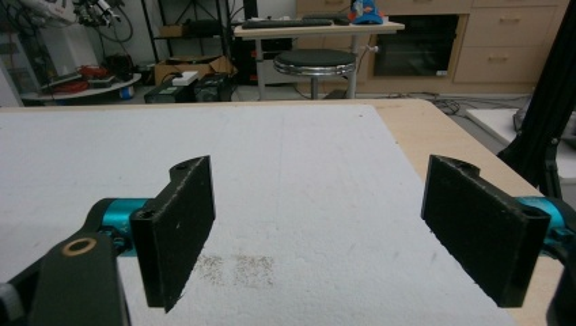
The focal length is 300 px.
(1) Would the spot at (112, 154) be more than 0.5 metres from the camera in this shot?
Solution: No.
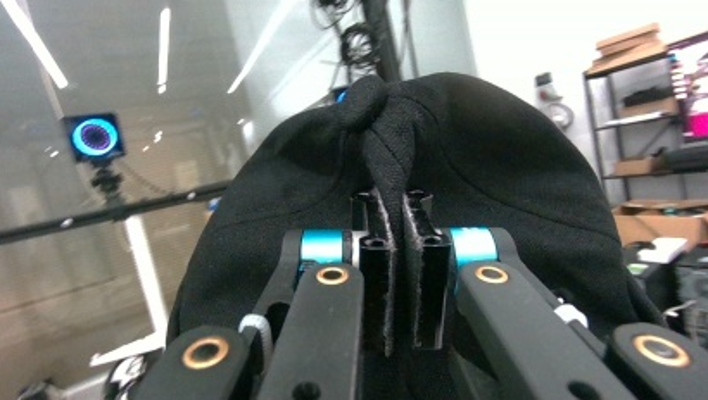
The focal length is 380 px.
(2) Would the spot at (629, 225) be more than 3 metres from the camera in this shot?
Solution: No.
